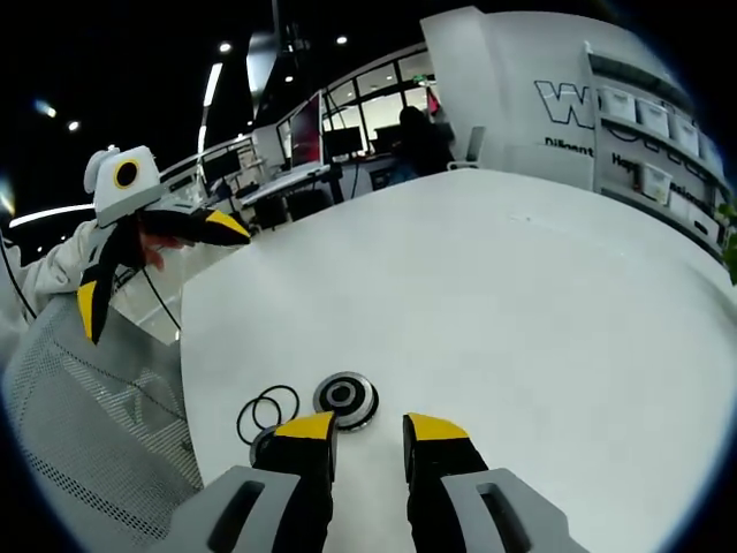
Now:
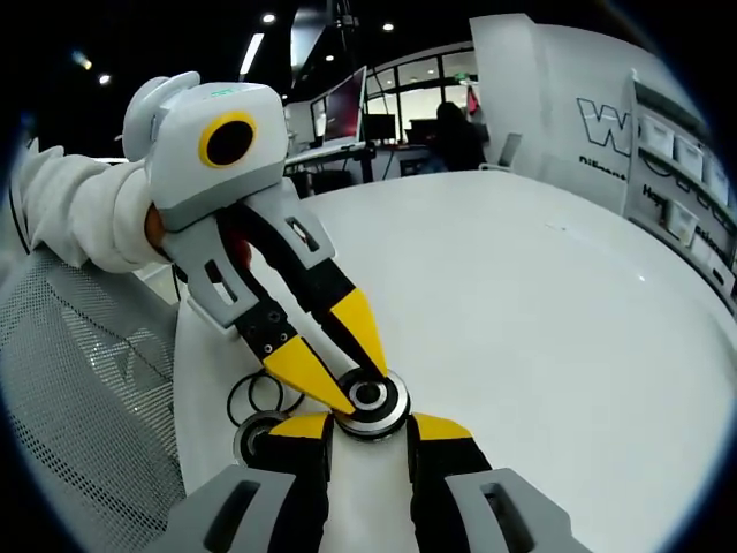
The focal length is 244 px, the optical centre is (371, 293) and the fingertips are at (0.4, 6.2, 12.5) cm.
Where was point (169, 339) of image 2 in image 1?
[176, 375]
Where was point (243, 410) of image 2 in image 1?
[251, 430]
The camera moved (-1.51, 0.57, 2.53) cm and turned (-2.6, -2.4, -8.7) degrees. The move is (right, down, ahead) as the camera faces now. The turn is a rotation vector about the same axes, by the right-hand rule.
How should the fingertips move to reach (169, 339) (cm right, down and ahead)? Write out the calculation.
In image 1: (176, 375)
Lens distortion: too large to triangulate
Estimated depth ≈ 19.4 cm
Right of the camera ≈ -21.8 cm
Down from the camera ≈ 4.9 cm
From the fingertips = (right, down, depth) − fingertips = (-21.8, 4.9, 19.4) − (0.4, 6.2, 12.5) = (-22.2, -1.3, 6.9) cm
Is that point where the fingertips would close? no
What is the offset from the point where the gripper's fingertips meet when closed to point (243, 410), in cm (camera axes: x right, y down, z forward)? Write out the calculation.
In image 1: (251, 430)
Lens distortion: too large to triangulate
Estimated depth ≈ 13.4 cm
Right of the camera ≈ -8.6 cm
Down from the camera ≈ 7.8 cm
From the fingertips = (right, down, depth) − fingertips = (-8.6, 7.8, 13.4) − (0.4, 6.2, 12.5) = (-9.0, 1.6, 0.9) cm
Is that point where the fingertips would close? no
